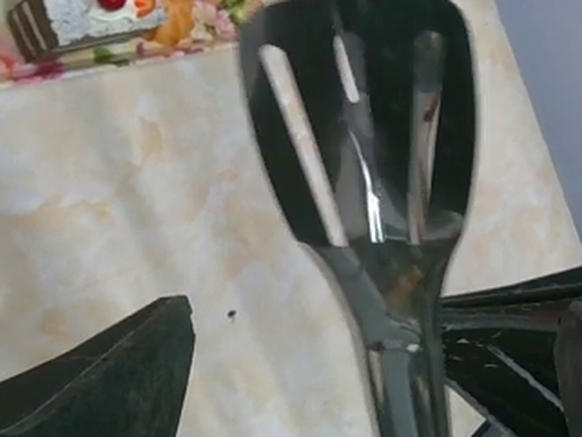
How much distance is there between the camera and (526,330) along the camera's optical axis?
21.8 centimetres

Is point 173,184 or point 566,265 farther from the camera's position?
point 566,265

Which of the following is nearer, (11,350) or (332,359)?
(11,350)

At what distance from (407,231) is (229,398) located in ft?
0.879

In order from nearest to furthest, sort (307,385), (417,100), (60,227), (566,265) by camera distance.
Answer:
(417,100) < (60,227) < (307,385) < (566,265)

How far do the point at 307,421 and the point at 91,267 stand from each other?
6.18 inches

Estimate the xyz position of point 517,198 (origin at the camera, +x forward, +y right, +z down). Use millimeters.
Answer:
(628, 206, -18)

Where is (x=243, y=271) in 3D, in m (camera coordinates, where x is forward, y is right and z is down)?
(0.413, -0.026, 0.030)

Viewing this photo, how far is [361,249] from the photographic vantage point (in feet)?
0.482

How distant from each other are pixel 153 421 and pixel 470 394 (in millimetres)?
140

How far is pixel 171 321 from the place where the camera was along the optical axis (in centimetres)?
13.9

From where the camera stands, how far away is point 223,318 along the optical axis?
15.61 inches

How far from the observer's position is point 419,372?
171mm

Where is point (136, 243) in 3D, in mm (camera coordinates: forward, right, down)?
(372, -78, 13)

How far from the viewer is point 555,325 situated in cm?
21.2

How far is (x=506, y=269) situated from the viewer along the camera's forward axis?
1.946 ft

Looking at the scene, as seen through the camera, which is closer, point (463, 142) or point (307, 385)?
point (463, 142)

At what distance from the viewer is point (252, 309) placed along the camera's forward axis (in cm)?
41.1

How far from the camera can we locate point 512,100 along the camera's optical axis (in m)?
0.660

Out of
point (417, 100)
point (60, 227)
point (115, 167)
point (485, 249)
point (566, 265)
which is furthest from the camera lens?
point (566, 265)

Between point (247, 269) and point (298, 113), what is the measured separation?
0.285m

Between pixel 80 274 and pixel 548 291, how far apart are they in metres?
0.223

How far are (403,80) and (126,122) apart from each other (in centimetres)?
27.6
